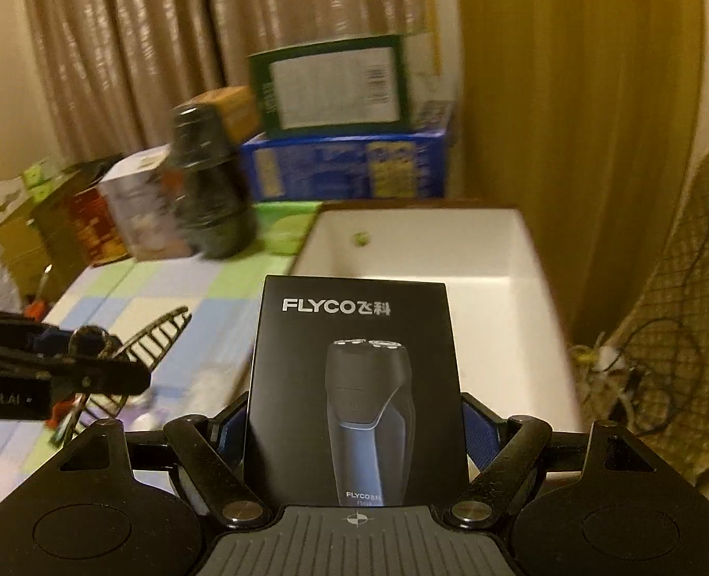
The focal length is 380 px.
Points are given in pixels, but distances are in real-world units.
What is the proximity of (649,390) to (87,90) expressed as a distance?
233.8 cm

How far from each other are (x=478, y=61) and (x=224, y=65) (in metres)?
1.18

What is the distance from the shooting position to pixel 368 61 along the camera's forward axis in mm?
407

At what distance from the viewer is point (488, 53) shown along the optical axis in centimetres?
53.7

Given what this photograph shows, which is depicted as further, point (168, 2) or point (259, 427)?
point (168, 2)

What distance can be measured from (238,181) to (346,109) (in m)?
0.23

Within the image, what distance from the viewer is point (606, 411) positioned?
0.65 meters

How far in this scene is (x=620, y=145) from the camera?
577 millimetres

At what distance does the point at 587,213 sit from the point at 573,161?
0.404ft

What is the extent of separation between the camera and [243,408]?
11.3cm

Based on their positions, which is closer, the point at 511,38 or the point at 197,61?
the point at 511,38

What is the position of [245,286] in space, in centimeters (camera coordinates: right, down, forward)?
(-16.4, -0.3, 57.6)

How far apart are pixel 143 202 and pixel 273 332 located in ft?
1.97

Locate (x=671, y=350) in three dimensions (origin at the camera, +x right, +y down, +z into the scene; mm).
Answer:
(625, 115, 574)

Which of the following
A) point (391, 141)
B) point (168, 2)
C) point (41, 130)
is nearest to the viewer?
point (391, 141)

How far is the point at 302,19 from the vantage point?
119.7 centimetres

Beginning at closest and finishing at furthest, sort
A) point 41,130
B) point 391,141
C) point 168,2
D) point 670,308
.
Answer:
point 391,141 < point 670,308 < point 168,2 < point 41,130

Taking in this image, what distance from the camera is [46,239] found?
3.338ft

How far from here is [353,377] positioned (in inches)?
4.51

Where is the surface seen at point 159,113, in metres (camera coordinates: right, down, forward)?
(-0.830, -0.757, 1.407)

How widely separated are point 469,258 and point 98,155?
190.8 centimetres

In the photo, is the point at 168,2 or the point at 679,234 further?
the point at 168,2

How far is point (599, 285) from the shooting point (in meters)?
0.78
